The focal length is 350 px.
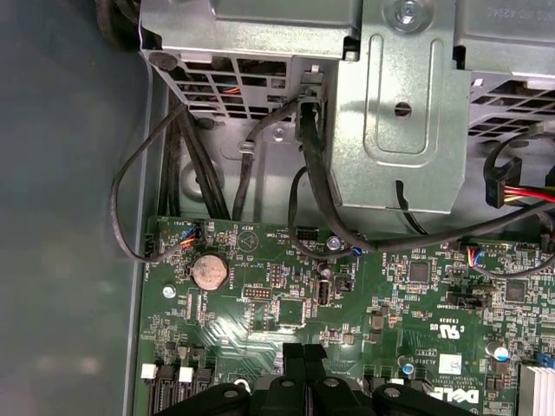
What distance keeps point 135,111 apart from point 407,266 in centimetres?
17.6

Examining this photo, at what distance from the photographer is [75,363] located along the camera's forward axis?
0.470 feet

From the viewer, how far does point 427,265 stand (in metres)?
0.202

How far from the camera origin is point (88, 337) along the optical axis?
0.501 feet

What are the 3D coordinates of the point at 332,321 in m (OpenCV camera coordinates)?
(0.033, 0.064, 0.202)

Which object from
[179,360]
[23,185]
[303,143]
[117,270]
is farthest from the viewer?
[179,360]

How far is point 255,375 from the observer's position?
0.661 ft

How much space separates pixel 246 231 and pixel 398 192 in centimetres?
10.3

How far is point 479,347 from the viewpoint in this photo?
0.201 m

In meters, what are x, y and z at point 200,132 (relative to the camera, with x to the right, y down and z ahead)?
(-0.049, -0.052, 0.222)

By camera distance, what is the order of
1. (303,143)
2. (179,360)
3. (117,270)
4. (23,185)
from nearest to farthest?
(23,185)
(303,143)
(117,270)
(179,360)

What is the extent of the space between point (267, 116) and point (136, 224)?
9.6 cm

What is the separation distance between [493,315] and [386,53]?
0.168 m

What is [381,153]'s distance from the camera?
0.398 ft

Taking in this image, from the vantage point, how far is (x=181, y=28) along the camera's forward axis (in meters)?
0.124

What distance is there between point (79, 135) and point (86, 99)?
0.016m

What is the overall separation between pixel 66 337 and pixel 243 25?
0.454 feet

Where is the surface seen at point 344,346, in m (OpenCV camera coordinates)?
(0.040, 0.078, 0.201)

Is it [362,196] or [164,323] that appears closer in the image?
[362,196]

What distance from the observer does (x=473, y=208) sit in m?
0.216

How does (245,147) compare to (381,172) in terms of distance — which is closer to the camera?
(381,172)

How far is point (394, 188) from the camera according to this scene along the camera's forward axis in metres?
0.121

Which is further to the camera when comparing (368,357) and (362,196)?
(368,357)
